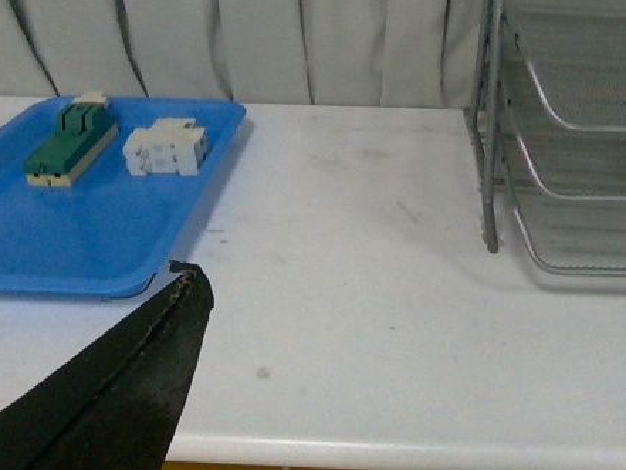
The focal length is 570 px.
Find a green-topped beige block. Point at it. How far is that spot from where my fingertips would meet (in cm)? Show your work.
Where the fingertips would meet: pixel (428, 276), depth ≈ 10.2 cm
Green-topped beige block: pixel (68, 144), depth ≈ 59.5 cm
Forward = object depth − fingertip depth = 59.5 − 10.2 = 49.3 cm
Right of the fingertips ≈ -33.6 cm
Down from the fingertips ≈ -3.5 cm
Distance = √(forward² + right² + down²) = √(49.3² + (-33.6)² + (-3.5)²) = 59.8 cm
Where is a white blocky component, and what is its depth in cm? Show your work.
Pixel: (166, 151)
Opposite edges: (124, 146), (207, 146)
Apparent span = 207 − 124 = 83 px
True span ≈ 8.4 cm
Distance from the camera = focal length × true span ÷ apparent span = 570 × 8.4 ÷ 83 = 57.7 cm
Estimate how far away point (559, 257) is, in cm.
49.6
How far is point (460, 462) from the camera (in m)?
0.346
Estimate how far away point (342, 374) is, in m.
0.390
